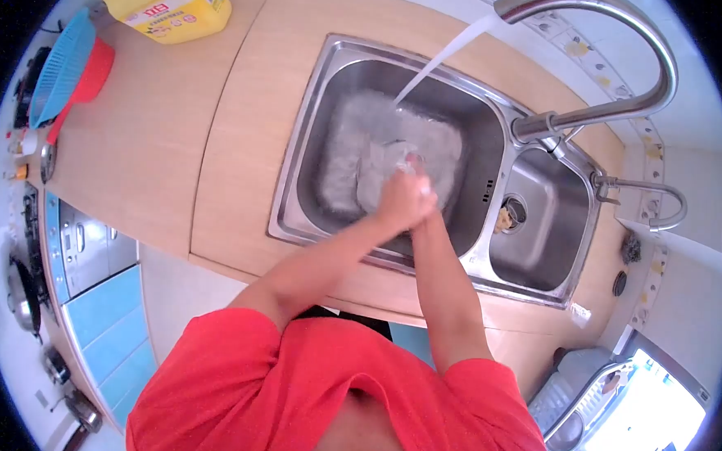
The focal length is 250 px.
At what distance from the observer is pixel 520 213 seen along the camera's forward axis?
605 mm

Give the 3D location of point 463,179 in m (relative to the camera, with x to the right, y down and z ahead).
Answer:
(0.238, -0.110, 0.544)

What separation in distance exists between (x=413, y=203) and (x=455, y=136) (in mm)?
281

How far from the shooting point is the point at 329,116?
505 mm

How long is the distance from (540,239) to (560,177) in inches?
7.47

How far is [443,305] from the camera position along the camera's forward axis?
0.32 m

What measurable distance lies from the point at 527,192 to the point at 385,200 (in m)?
0.49

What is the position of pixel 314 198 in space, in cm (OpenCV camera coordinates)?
(-9.8, -5.7, 52.6)

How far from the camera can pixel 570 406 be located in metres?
0.30

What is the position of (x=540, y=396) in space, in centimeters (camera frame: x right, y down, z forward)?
(48.7, 45.2, 42.2)

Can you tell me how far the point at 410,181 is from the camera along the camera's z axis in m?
0.37

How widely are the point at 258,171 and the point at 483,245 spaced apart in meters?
0.42

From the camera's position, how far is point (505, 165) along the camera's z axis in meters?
0.41

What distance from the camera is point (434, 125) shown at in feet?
1.74

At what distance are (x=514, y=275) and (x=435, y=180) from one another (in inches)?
13.00

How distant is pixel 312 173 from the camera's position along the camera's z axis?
1.710 ft

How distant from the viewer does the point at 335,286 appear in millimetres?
370
